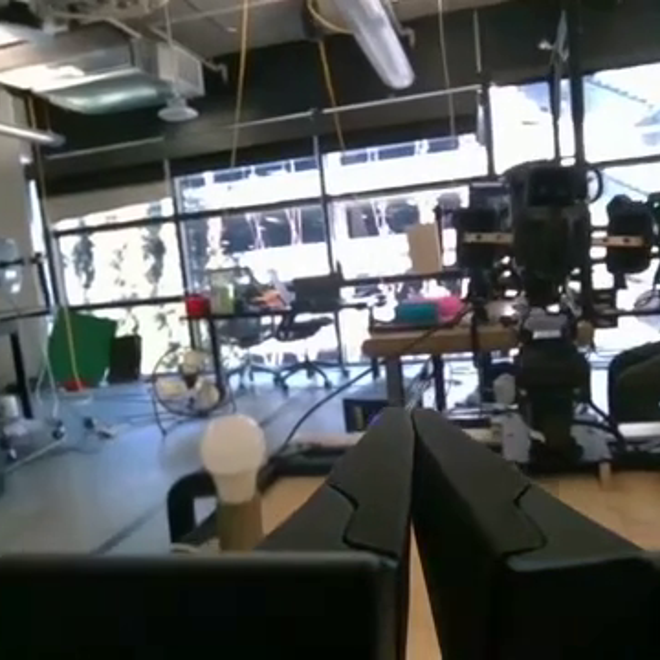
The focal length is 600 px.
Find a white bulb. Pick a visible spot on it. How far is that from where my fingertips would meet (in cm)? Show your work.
Where the fingertips would meet: at (413, 439), depth ≈ 11.0 cm
White bulb: at (233, 448), depth ≈ 51.5 cm
Forward = object depth − fingertip depth = 51.5 − 11.0 = 40.5 cm
Right of the fingertips ≈ -11.8 cm
Down from the fingertips ≈ 7.8 cm
Straight-line distance = √(forward² + right² + down²) = √(40.5² + (-11.8)² + 7.8²) = 42.9 cm
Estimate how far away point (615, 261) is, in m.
0.579
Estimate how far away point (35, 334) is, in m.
4.659
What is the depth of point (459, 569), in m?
0.074
